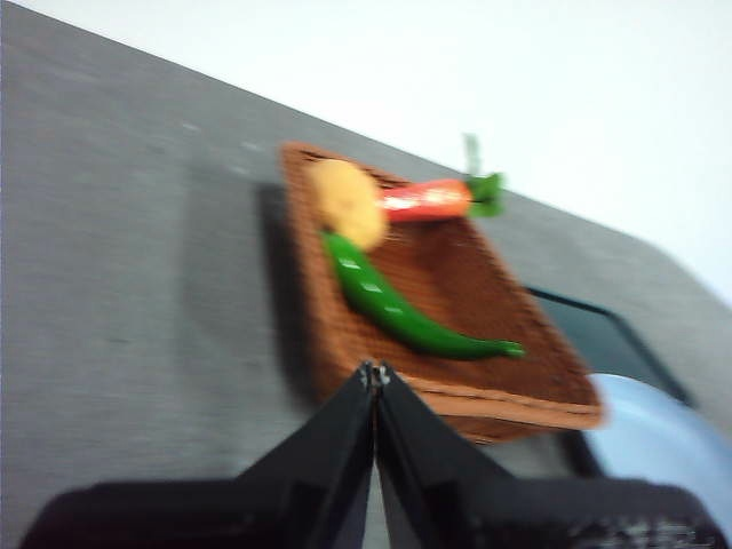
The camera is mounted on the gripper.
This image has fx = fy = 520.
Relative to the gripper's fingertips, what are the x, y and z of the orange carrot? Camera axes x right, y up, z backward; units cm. (4.4, 9.4, -32.9)
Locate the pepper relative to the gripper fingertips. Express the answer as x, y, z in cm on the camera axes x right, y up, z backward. (1.4, 0.6, -21.9)
